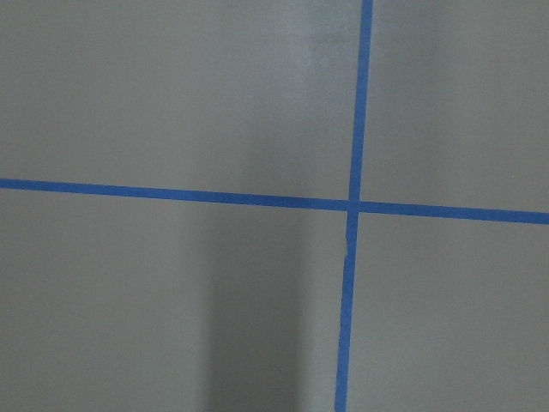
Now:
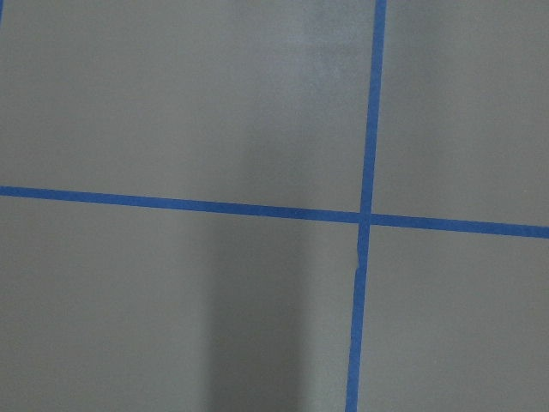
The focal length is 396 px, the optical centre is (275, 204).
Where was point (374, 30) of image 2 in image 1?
[361, 19]
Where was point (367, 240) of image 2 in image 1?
[356, 228]
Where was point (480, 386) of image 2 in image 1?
[470, 372]
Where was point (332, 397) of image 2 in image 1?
[322, 384]
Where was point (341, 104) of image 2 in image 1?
[330, 92]
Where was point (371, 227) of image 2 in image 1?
[360, 214]
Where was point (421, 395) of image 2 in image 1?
[411, 381]
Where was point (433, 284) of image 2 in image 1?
[422, 270]
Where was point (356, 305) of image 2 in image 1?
[345, 292]
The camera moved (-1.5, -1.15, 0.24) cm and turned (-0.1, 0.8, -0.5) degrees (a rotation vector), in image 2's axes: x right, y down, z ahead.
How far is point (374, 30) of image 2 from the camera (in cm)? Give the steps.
Same point in image 1: (361, 19)
Lens distortion: small
With the camera's turn undone = (361, 19) rotated by (0.1, -0.8, 0.5) degrees = (357, 19)
Parallax in x = 357 - 374 = -17 px
Pixels from centre = 357 - 275 = 82 px
Depth = (focal length × move right - pixels from centre × move ahead) / parallax = (396 × (-1.5) - 82 × 0.24) / (-17) = (-594 - 19.68) / (-17) = -613.68 / (-17) = 36.1 cm
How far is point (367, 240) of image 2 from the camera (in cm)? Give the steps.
Same point in image 1: (356, 228)
Lens distortion: small
With the camera's turn undone = (356, 228) rotated by (0.1, -0.8, 0.5) degrees = (350, 228)
Parallax in x = 350 - 367 = -17 px
Pixels from centre = 350 - 275 = 75 px
Depth = (focal length × move right - pixels from centre × move ahead) / parallax = (396 × (-1.5) - 75 × 0.24) / (-17) = (-594 - 18) / (-17) = -612 / (-17) = 36.0 cm
